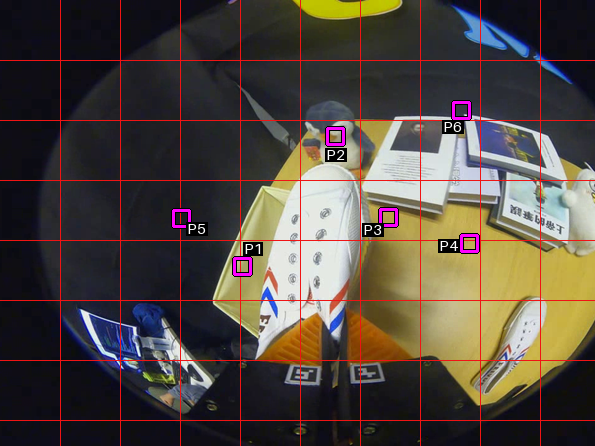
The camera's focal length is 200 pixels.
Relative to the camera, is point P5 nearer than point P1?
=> no
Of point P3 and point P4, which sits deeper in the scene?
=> point P3
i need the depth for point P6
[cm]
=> 35.5
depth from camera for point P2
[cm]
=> 37.2
